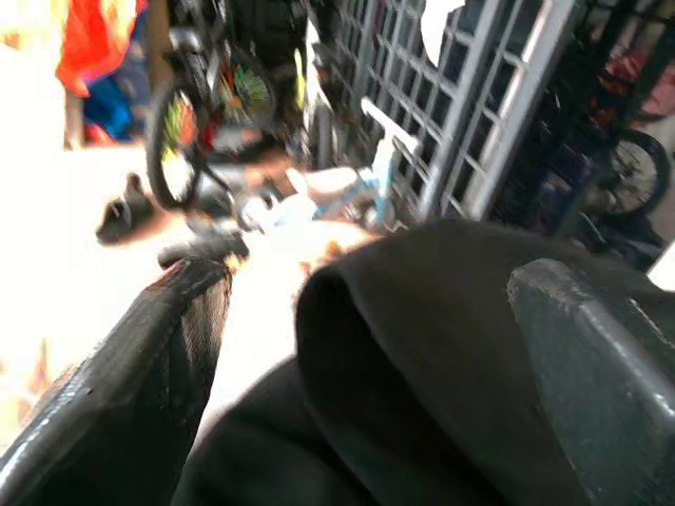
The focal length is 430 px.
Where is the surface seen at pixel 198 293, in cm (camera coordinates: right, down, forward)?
(-2.6, 0.8, 8.0)

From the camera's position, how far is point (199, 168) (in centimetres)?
128.5

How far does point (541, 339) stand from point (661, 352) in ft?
0.08

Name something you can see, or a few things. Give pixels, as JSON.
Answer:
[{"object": "black garment", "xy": [422, 348]}]

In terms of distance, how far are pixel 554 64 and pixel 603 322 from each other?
103.6 centimetres

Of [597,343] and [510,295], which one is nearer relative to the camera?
[597,343]

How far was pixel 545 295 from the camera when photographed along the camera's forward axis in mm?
84

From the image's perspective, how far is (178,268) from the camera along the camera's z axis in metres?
0.09

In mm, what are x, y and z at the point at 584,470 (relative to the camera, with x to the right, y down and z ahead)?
(44, 39, 75)

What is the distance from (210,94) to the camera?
1382mm

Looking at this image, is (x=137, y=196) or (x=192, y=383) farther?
(x=137, y=196)

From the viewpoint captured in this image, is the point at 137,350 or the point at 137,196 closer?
the point at 137,350

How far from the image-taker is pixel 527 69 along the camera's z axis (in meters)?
0.92

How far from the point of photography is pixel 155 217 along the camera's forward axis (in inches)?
48.35

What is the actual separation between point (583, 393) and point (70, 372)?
8.2 cm

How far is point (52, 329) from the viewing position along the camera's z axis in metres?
1.00

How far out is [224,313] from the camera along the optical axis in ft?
0.33

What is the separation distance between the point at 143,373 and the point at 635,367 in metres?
0.07
